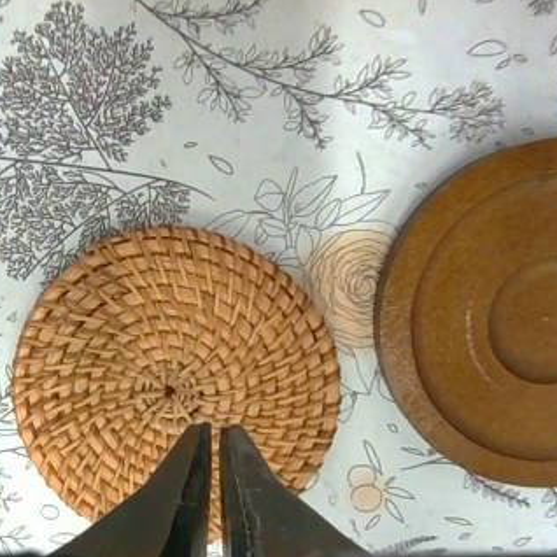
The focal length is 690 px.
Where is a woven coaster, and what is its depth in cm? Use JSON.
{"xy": [174, 330], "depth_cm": 22.0}
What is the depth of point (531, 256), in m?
0.210
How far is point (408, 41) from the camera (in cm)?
20.6
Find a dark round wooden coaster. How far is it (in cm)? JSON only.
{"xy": [556, 296], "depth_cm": 21.3}
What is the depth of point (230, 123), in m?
0.212
